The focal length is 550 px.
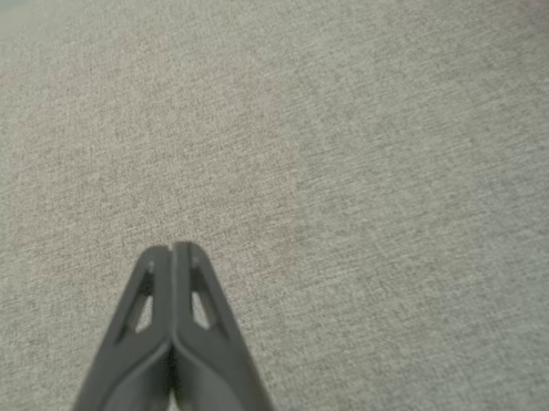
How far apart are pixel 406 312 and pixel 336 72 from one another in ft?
0.341

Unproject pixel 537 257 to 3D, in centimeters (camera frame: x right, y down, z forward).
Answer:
(6.8, 1.4, 16.3)

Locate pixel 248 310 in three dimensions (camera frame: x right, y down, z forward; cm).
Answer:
(-0.8, 3.1, 16.3)

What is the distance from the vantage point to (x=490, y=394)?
14.4cm

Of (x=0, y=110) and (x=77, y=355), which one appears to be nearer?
(x=77, y=355)

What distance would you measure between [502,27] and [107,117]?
0.157m

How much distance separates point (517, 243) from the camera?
0.545 feet

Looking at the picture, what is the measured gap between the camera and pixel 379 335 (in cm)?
15.5

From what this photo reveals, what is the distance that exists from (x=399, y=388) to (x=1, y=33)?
1.082ft

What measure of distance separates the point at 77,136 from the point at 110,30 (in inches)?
3.53

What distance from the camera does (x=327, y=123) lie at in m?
0.205

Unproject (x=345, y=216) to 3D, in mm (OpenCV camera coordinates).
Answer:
(21, 3, 179)

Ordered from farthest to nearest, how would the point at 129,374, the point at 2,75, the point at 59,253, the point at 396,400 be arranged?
the point at 2,75, the point at 59,253, the point at 396,400, the point at 129,374

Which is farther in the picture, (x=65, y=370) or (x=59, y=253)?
(x=59, y=253)

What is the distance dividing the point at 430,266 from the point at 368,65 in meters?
0.091

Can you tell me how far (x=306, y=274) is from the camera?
16.8cm

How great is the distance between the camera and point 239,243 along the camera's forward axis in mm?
179

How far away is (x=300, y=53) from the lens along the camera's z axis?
235 millimetres

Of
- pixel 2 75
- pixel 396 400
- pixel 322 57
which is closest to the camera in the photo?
pixel 396 400

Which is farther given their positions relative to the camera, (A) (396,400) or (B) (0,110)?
(B) (0,110)

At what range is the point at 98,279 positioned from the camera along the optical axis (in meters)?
0.178

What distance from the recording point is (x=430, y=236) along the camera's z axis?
0.560 ft

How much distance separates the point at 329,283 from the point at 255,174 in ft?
0.164
